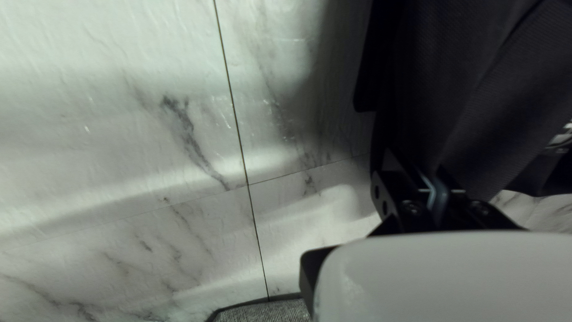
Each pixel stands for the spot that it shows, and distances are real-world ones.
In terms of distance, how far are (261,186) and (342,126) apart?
63 mm

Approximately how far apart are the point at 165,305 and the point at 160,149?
14.7cm

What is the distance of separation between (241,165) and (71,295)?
0.146 metres

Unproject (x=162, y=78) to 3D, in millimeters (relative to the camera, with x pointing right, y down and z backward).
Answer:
(-52, -38, -143)

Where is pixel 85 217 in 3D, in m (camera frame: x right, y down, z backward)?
(-0.107, 0.030, -0.175)

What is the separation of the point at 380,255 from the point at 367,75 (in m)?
0.109

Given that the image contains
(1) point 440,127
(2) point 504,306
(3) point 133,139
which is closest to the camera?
(2) point 504,306

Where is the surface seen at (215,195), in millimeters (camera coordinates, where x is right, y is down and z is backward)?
(-38, 20, -194)

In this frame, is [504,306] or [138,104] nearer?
[504,306]

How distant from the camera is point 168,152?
166mm

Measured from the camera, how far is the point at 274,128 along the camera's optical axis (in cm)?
17.8

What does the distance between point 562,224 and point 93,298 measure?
0.526 m

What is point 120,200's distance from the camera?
0.574 feet

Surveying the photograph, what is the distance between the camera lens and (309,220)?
23.8 centimetres

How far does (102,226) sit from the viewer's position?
182mm

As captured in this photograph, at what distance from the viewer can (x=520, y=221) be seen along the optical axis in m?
0.355

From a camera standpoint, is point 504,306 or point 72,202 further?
point 72,202

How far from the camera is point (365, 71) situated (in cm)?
15.9

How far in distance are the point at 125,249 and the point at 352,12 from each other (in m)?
0.189

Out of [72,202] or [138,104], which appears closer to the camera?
[138,104]

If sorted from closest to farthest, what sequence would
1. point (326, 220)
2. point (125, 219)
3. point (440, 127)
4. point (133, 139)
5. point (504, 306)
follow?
point (504, 306), point (440, 127), point (133, 139), point (125, 219), point (326, 220)

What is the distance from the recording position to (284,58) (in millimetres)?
154

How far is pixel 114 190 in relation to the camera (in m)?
0.170
